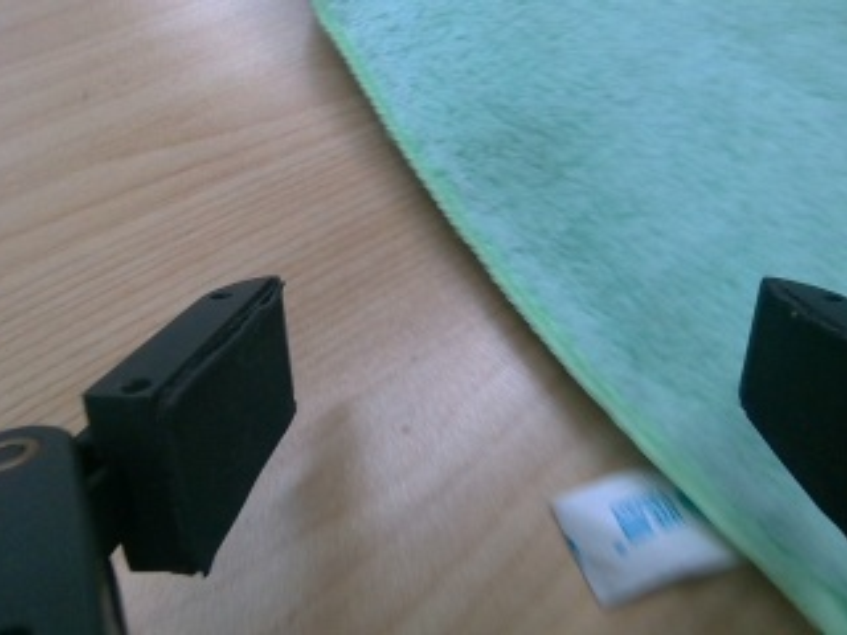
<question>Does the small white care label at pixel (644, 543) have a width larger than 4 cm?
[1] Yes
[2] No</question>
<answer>[2] No</answer>
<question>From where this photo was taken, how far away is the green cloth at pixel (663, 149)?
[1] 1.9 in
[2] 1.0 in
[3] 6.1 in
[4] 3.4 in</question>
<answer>[3] 6.1 in</answer>
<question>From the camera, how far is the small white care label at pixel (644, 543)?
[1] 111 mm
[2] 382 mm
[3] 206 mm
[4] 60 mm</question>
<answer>[1] 111 mm</answer>
